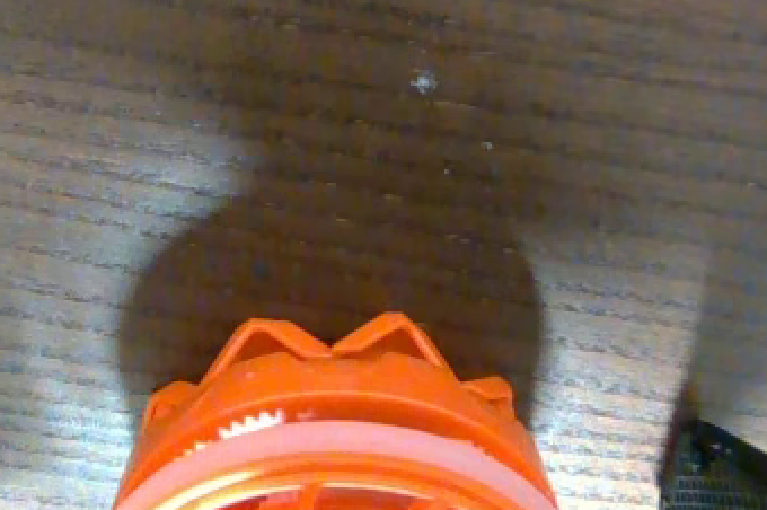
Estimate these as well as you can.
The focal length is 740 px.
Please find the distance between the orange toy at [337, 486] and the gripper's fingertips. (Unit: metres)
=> 0.027
